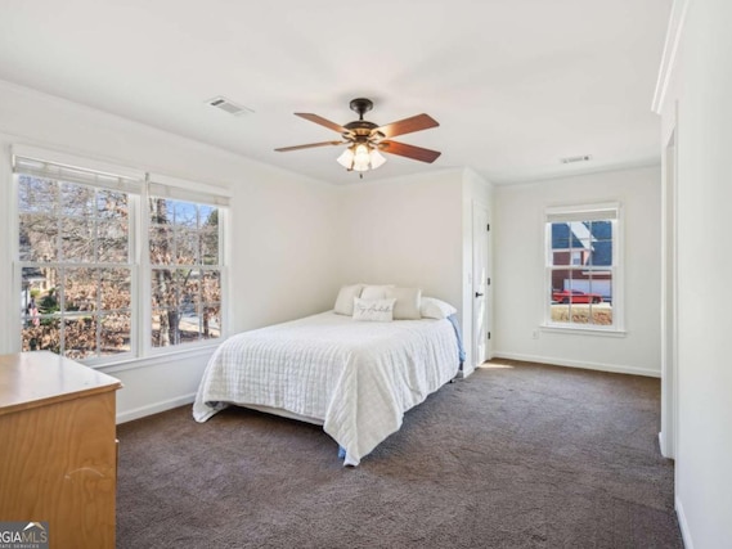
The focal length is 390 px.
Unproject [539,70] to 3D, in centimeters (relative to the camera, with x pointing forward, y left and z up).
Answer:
(235, -106, 124)

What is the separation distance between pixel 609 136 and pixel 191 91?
3.49m

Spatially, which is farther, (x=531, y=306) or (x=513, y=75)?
(x=531, y=306)

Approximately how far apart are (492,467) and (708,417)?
1402mm

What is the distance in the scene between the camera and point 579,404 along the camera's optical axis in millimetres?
3593

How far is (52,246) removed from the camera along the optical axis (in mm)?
2937

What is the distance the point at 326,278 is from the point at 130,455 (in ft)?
10.3

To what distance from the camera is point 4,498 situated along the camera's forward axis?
1.26 m

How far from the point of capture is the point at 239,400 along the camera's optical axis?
323 cm

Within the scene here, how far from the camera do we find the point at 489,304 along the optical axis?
17.8ft

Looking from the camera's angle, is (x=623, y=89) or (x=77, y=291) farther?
(x=77, y=291)

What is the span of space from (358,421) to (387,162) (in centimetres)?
286

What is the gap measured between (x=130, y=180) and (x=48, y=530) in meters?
2.71

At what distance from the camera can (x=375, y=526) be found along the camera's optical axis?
6.40 feet

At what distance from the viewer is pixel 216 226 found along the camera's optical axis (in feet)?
13.2

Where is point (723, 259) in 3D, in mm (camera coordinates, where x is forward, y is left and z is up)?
(1184, -1114, 48)

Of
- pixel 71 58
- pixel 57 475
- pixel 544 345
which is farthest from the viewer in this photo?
pixel 544 345

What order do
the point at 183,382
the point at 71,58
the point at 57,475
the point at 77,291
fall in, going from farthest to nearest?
the point at 183,382
the point at 77,291
the point at 71,58
the point at 57,475

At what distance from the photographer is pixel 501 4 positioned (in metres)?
1.77

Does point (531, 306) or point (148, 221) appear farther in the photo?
point (531, 306)

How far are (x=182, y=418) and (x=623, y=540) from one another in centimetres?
316

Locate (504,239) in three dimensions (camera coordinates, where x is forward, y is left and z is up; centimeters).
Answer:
(541, -195, 48)

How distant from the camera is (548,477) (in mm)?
2346
